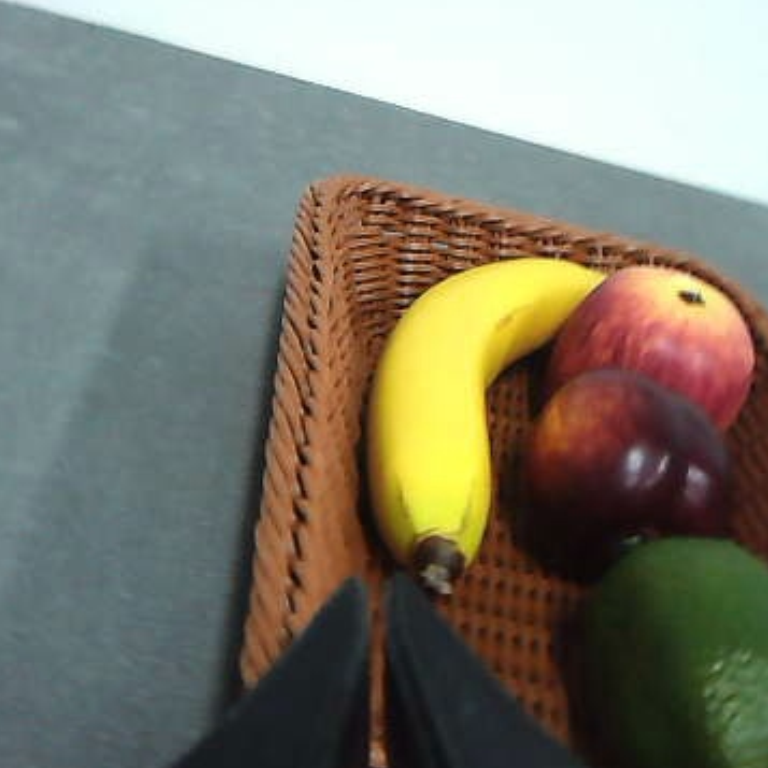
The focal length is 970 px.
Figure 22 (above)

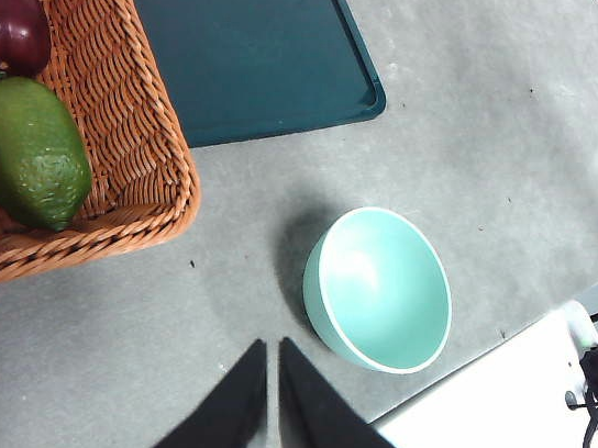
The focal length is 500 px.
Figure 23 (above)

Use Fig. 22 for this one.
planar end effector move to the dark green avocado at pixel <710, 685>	2.9in right and 2.9in down
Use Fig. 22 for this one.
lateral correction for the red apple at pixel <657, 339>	right
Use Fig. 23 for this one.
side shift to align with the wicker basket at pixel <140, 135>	3.3in left
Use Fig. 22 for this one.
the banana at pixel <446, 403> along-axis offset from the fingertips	6.7in
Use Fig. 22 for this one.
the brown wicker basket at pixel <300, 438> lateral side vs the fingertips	left
